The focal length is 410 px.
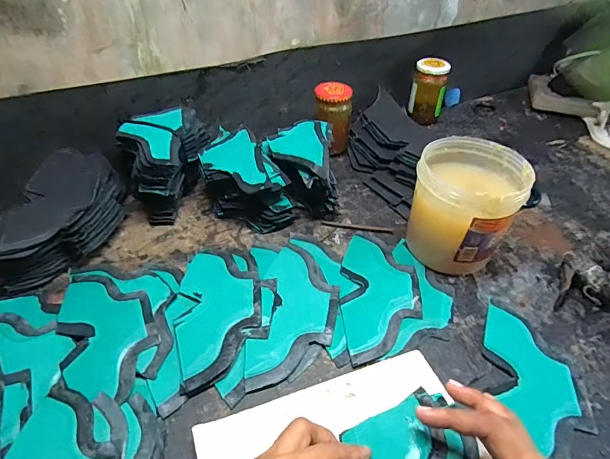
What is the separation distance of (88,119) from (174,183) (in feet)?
0.512

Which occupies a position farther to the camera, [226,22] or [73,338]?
[226,22]

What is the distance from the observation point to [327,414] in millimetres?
349

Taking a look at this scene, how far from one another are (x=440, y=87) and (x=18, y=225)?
0.689m

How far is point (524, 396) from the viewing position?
384 mm

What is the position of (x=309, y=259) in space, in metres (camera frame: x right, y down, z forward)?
(0.006, 0.038, 0.513)

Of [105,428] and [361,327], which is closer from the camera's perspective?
[105,428]

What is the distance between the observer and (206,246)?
53.9 centimetres

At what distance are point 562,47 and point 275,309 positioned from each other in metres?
0.934

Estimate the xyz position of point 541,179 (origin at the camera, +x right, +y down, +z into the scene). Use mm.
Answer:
(393, -82, 675)

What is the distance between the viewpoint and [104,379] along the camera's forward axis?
14.99 inches

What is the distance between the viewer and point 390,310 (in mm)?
454

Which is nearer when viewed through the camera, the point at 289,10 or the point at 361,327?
the point at 361,327

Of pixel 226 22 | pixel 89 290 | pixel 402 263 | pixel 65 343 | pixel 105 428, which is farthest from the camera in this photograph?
pixel 226 22

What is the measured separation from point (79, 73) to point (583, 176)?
0.784 metres

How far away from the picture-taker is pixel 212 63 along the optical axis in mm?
619

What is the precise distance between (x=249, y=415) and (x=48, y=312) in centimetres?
25.9

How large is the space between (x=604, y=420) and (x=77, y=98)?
706 millimetres

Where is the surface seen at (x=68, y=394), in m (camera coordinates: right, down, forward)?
(-0.216, 0.150, 0.370)

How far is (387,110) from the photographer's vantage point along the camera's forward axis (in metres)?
0.739

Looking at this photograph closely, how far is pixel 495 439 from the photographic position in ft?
0.913

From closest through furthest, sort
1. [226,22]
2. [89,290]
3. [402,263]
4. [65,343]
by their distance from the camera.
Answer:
[65,343], [89,290], [402,263], [226,22]

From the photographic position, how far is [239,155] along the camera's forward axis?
55.2cm
